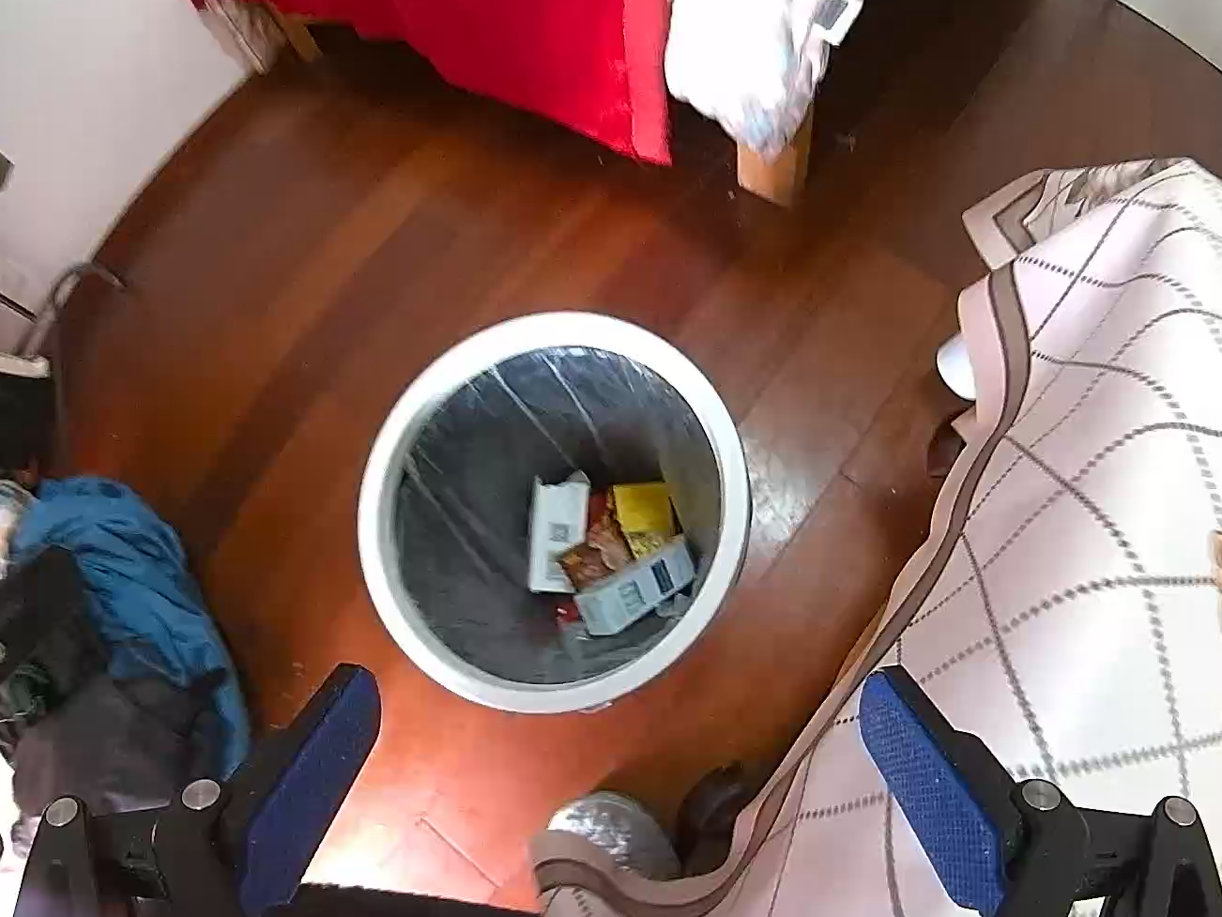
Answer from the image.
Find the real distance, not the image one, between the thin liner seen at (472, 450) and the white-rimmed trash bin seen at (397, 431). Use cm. Roughly 8.0 cm in a straight line.
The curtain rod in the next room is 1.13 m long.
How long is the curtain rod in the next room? The curtain rod is 1.13 m long.
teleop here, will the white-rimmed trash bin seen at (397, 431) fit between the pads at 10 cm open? No
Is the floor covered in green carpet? No, it's wood.
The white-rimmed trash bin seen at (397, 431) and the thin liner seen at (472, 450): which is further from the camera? the thin liner
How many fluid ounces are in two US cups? Two US cups hold 16 US fluid ounces.
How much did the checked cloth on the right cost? Can't tell from the photo.
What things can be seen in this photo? There is a round bin with some discarded packaging inside, a wooden floor, a checked cloth, a red cloth, a pile of dark and blue fabric, and two gripper fingers.
